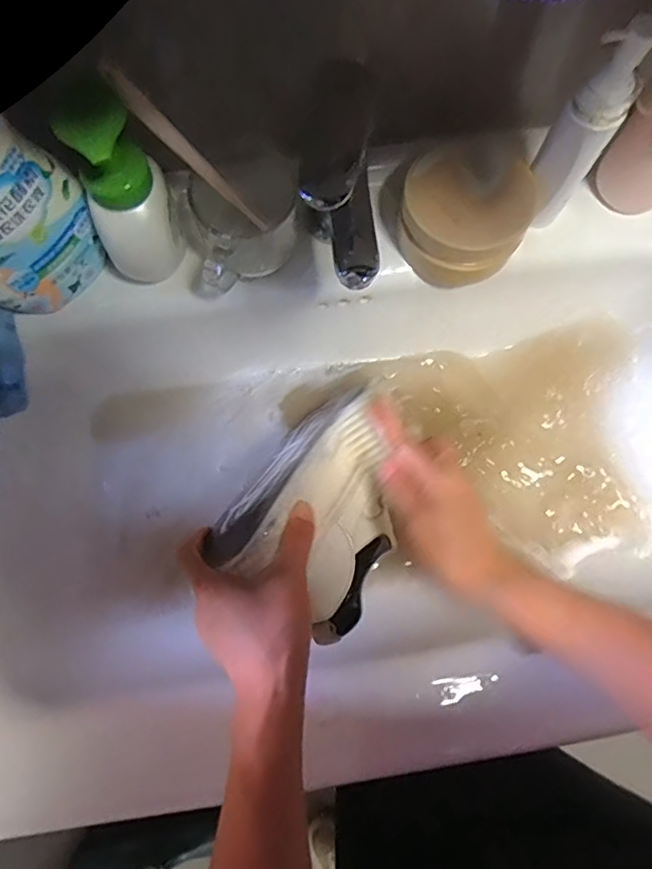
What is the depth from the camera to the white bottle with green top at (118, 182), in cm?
40.0
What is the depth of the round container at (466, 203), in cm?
48.3
